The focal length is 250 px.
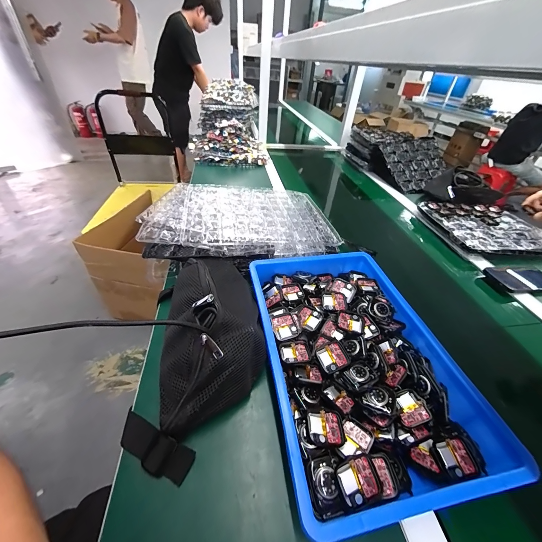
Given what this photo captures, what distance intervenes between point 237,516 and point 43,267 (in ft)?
6.118

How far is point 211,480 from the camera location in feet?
0.908

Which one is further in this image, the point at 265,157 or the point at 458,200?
the point at 265,157

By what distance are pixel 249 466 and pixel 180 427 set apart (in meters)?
0.092

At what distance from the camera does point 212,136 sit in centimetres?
106.3

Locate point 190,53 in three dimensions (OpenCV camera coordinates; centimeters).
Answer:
(-62.1, -168.4, 190.9)

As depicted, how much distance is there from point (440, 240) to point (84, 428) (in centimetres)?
137.5

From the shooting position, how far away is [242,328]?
0.328 metres

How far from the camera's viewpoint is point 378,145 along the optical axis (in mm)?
1055

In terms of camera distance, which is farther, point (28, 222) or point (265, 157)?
point (28, 222)

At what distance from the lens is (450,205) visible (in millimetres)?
780

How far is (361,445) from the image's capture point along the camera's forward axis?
0.889ft

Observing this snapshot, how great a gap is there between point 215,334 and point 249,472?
0.160 meters

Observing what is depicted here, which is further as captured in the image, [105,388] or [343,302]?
[105,388]

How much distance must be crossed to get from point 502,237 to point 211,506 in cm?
87.3

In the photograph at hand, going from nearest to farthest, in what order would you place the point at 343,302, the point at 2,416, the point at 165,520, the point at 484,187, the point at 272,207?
1. the point at 165,520
2. the point at 343,302
3. the point at 272,207
4. the point at 484,187
5. the point at 2,416

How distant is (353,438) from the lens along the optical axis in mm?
278

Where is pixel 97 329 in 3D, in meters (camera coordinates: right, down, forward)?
(-0.855, 0.291, 1.215)

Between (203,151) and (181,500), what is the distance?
1128 mm

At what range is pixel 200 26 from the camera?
1897 millimetres

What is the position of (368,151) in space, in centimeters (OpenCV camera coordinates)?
(43.0, -52.6, 108.5)

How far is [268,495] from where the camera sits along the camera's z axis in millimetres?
267

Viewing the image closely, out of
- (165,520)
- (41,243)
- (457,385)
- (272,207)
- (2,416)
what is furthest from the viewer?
(41,243)
